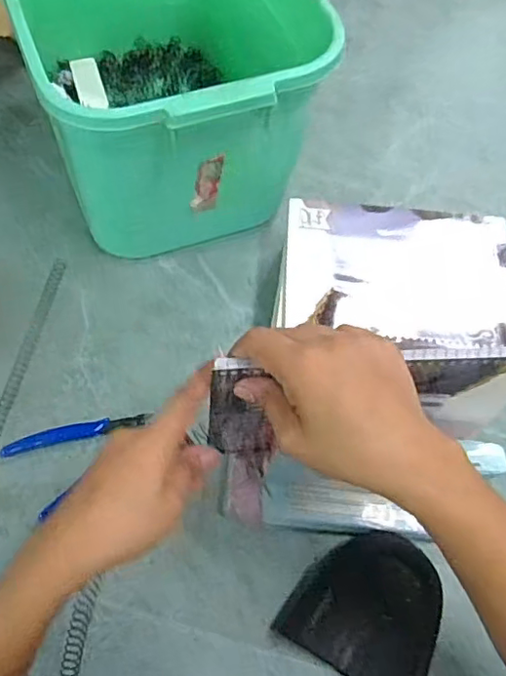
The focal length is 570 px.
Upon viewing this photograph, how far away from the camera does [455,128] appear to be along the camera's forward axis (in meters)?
0.736

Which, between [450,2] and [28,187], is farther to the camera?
[450,2]

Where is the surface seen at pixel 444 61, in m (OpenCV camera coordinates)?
(0.243, -0.353, 0.813)

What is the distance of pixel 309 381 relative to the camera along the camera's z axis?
0.947 feet

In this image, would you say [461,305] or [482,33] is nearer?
[461,305]

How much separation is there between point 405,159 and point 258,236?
0.211 meters

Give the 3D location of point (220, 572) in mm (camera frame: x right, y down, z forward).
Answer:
(-26, 186, 440)

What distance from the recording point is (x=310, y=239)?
0.536m

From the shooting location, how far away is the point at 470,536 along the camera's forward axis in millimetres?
279

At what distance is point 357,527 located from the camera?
1.465 ft

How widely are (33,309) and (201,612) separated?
1.024 ft

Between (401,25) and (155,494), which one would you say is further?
(401,25)

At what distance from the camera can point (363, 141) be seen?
2.320ft

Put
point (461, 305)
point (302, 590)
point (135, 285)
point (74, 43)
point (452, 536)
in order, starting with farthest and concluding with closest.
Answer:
point (74, 43)
point (135, 285)
point (461, 305)
point (302, 590)
point (452, 536)

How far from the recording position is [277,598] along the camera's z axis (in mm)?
435

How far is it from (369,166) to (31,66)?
15.14 inches

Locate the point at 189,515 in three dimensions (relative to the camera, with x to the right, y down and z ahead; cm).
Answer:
(-5.3, 14.7, 45.7)

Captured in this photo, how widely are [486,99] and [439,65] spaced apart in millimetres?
82

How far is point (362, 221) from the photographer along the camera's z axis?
1.805ft

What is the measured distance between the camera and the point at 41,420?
48.0 centimetres

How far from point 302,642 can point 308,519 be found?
3.57 inches

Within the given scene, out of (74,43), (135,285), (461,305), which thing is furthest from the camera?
(74,43)

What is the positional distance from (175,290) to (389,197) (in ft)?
0.845
